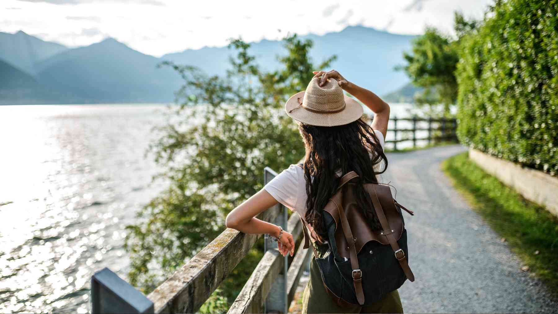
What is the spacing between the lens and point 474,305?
11.8ft

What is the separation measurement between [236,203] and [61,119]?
101 feet

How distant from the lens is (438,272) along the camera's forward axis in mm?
4359

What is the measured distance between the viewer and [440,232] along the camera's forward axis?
5.68m

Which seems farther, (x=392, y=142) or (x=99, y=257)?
(x=392, y=142)

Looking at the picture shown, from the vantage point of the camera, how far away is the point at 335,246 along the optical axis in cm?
155

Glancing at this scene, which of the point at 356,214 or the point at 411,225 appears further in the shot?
the point at 411,225

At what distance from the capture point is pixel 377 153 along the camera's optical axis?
1871 mm

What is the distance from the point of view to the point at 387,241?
5.15ft

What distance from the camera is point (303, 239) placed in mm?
4812

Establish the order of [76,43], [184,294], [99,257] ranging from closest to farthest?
[184,294] → [76,43] → [99,257]

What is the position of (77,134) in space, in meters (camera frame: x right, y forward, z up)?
(-21.79, 40.31, 2.45)

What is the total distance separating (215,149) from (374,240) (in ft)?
18.9

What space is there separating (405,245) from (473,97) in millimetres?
8017

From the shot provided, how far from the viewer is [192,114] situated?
24.4 ft

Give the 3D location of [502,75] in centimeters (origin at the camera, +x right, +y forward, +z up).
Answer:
(377, 627, 137)

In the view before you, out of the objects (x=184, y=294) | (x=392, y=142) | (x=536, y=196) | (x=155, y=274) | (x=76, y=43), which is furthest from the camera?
(x=392, y=142)

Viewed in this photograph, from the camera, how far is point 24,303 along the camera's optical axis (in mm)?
7547

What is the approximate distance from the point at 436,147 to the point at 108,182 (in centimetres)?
1646

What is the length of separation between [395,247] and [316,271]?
43 cm

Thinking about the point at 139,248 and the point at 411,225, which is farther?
the point at 139,248

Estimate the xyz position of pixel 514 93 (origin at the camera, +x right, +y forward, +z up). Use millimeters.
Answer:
(3764, 5945, 1016)

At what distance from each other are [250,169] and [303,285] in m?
3.04
